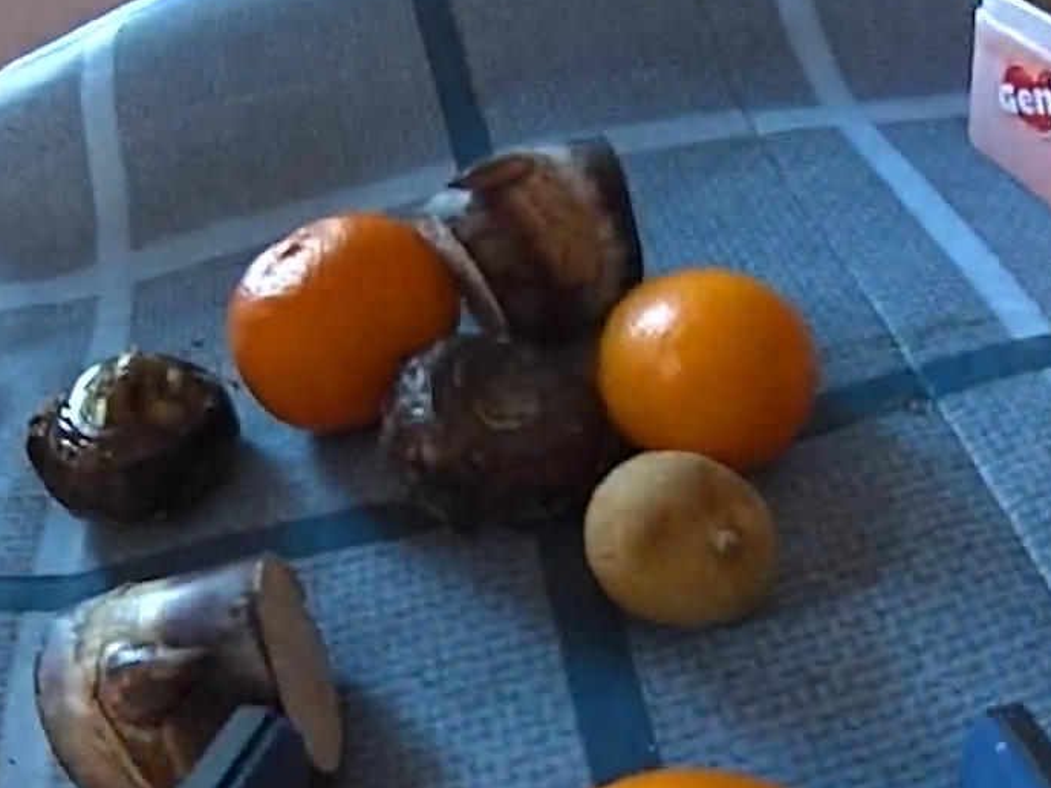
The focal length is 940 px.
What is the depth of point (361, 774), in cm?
13.6
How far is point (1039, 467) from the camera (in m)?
0.159
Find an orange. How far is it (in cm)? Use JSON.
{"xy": [354, 294], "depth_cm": 16.7}
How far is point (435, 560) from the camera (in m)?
0.162
